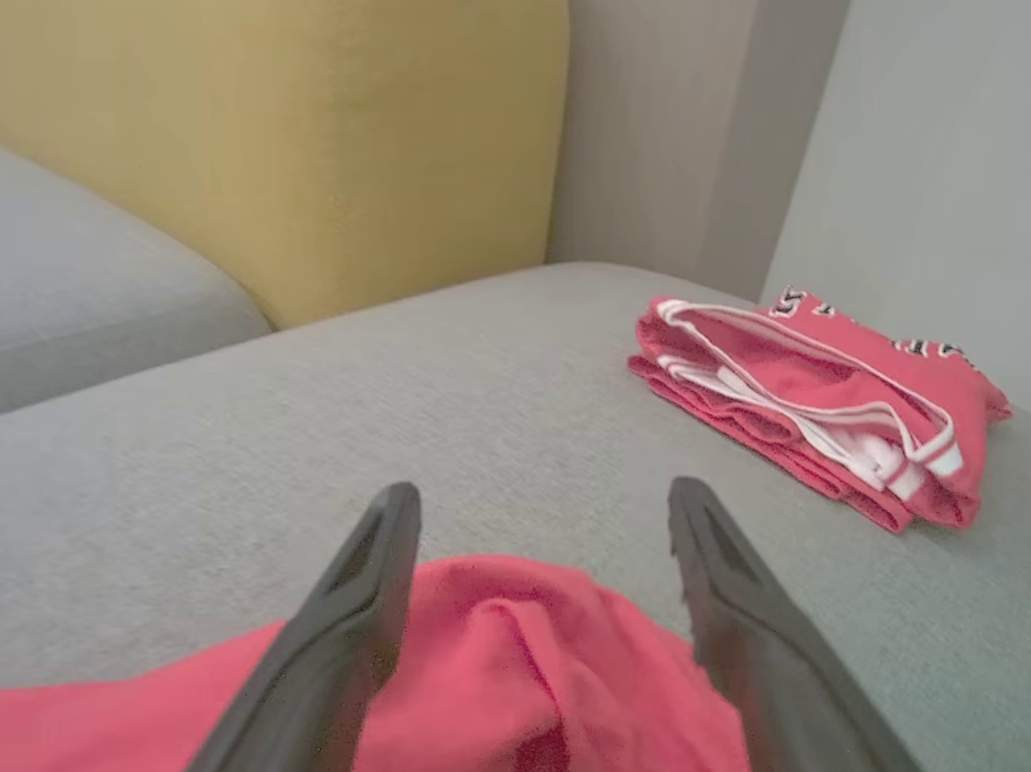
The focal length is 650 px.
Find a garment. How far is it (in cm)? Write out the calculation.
Location: (865, 408)
Edges: (636, 335), (983, 459)
Apparent span = sqrt((983 - 636)**2 + (459 - 335)**2) = 368 px
Real span ~ 18.5 cm
Depth = focal length * real span / apparent span = 650 * 18.5 / 368 = 32.7 cm
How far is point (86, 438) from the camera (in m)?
0.284
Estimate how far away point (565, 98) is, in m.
0.686
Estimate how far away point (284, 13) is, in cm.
47.5
